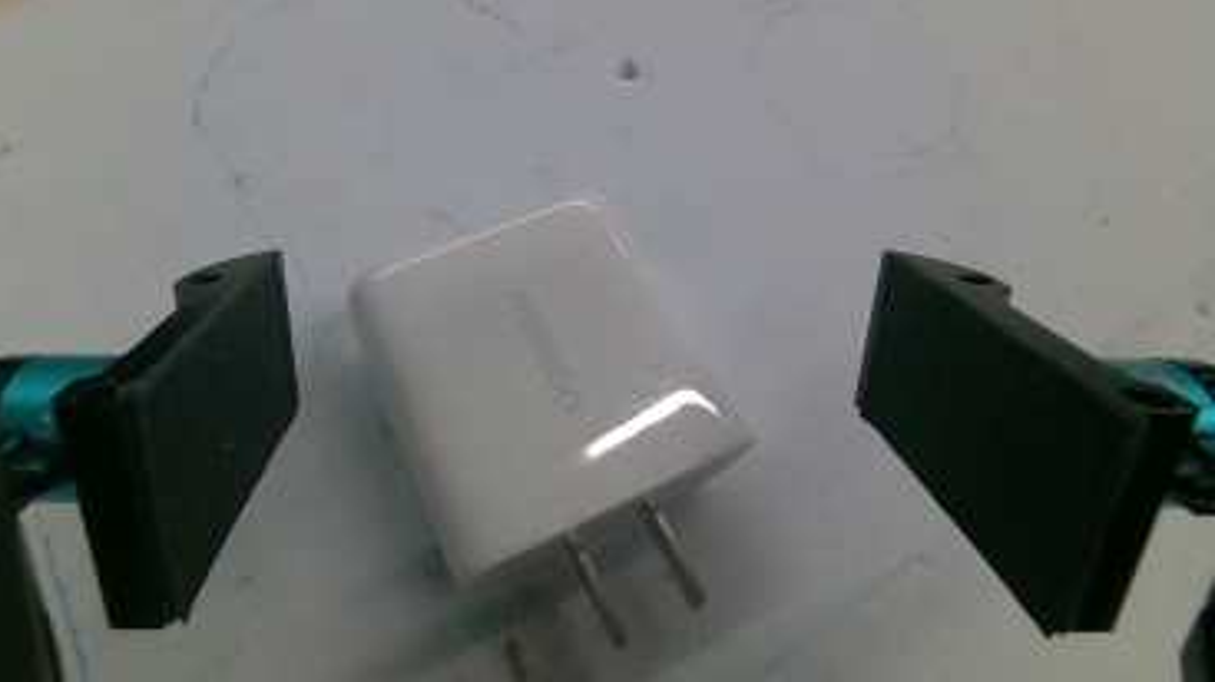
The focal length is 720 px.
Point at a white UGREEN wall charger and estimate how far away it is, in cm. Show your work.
Pixel: (564, 408)
Edges: (421, 489), (708, 370)
Span in the image = √((708 − 421)² + (489 − 370)²) = 311 px
Real span ≈ 4.6 cm
Depth = focal length × real span ÷ span in the image = 720 × 4.6 ÷ 311 = 10.6 cm
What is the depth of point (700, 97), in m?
0.17
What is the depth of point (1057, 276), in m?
0.15
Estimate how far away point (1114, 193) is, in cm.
15.7
